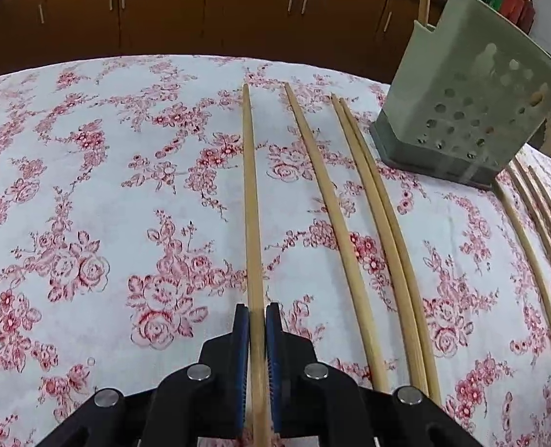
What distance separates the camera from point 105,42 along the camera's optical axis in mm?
1044

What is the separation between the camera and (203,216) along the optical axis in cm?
15.8

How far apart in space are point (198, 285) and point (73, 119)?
17.9 cm

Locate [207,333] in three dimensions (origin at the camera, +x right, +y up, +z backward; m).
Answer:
(-0.029, -0.048, -0.122)

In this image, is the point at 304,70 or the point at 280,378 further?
the point at 304,70

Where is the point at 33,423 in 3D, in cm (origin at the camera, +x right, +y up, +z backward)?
(-10.3, -8.6, -7.5)

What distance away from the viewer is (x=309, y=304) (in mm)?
139

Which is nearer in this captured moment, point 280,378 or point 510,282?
point 280,378

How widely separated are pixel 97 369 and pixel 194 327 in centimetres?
4.9

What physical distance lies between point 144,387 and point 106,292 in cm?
4.8

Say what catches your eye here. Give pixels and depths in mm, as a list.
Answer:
- pale green perforated utensil holder (468, 116): 177 mm
- table (14, 213): 133 mm

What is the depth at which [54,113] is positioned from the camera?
0.637 ft

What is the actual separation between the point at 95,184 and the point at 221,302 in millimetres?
107

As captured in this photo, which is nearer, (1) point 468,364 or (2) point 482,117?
(1) point 468,364

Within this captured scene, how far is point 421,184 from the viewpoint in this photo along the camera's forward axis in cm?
21.3

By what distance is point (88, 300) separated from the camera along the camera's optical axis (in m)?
0.118

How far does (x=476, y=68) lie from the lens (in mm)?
143

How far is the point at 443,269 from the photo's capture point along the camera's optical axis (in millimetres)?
168
